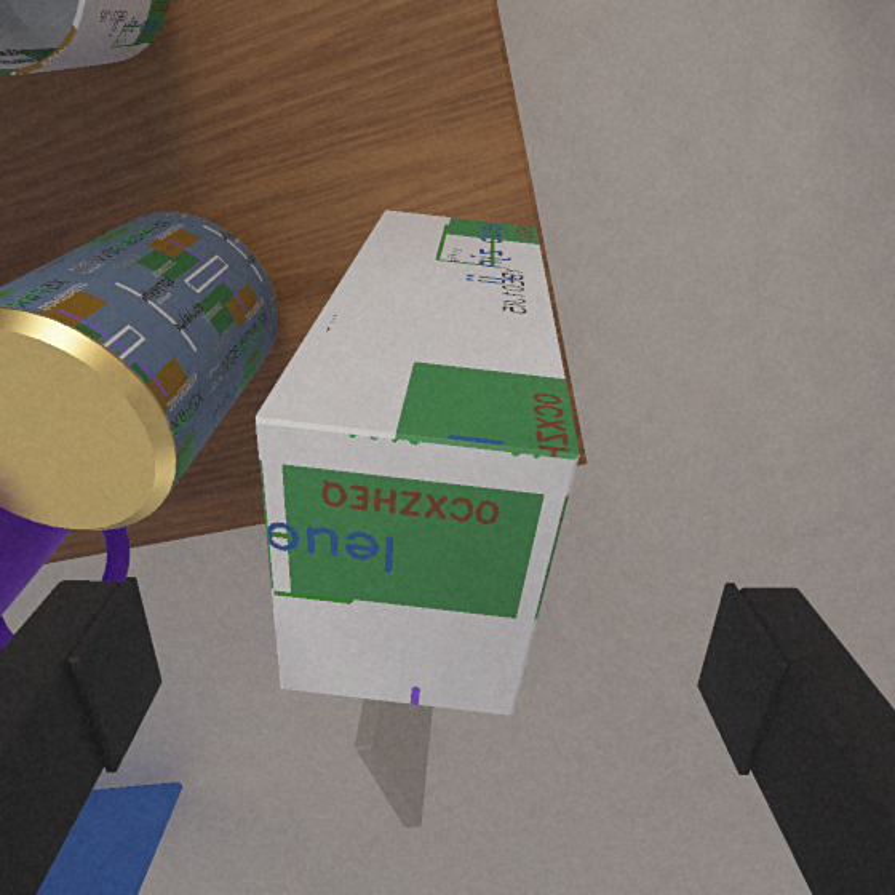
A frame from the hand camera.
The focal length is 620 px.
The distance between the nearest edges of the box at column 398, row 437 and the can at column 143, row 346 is 1.7 inches.
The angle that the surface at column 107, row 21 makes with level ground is 89 deg.
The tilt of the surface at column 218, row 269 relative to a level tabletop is 90 deg.
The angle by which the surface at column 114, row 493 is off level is 0 deg.
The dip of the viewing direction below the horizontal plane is 56 deg.
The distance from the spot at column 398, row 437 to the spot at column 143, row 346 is 4.0 inches.
